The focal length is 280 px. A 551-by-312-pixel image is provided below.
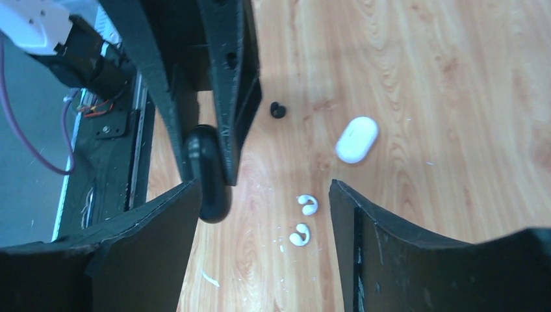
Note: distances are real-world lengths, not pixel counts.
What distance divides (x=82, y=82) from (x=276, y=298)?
42.6cm

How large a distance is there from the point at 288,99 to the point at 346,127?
99 mm

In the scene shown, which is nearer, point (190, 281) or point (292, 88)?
point (190, 281)

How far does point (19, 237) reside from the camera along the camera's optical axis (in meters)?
0.467

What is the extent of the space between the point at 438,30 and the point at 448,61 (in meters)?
0.055

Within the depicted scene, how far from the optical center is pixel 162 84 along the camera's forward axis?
0.535ft

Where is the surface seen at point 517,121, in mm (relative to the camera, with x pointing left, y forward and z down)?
(-306, 345, -41)

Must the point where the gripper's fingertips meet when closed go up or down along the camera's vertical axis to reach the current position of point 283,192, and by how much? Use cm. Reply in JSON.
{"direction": "down", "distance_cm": 3.4}

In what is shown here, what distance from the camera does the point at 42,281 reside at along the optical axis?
0.173 feet

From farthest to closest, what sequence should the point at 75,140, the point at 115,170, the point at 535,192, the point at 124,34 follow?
1. the point at 75,140
2. the point at 115,170
3. the point at 535,192
4. the point at 124,34

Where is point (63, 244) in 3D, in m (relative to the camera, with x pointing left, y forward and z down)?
(0.051, 0.067, 0.022)

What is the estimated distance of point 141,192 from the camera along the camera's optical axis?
0.443m

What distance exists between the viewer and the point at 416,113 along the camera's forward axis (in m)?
0.377

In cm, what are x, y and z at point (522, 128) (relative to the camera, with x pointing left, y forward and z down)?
(-30.9, 34.1, -3.2)

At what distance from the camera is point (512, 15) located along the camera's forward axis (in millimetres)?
386

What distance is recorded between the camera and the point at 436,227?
0.331 metres

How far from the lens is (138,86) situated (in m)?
0.504

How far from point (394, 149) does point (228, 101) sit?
0.916 ft

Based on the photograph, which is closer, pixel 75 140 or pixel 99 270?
pixel 99 270

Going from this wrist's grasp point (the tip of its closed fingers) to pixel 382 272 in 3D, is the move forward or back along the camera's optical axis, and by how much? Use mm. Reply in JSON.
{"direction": "back", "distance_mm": 77}

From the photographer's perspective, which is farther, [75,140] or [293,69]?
[75,140]

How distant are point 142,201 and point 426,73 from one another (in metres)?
0.465

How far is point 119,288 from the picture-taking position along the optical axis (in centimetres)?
7.3

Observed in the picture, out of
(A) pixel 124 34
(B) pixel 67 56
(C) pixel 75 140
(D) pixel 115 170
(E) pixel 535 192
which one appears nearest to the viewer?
(A) pixel 124 34

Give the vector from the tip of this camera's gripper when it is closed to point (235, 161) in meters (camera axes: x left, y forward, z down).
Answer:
(0.019, 0.036, -0.013)

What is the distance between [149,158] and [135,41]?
34.0 centimetres

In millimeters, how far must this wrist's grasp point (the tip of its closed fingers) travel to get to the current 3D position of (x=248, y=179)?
258
